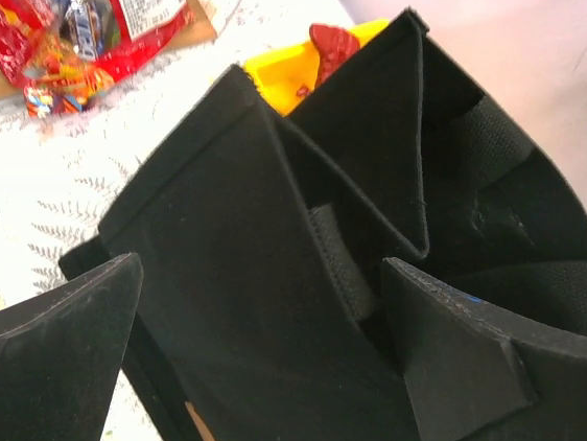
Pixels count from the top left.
> Suppose the image is mirrored across its vertical midline. Is the red snack packet @ (66, 29) then right or left of centre?
Right.
> If someone wants the gripper to back off from the red snack packet @ (66, 29), which way, right or left, should they move it in the camera's view?
Right.
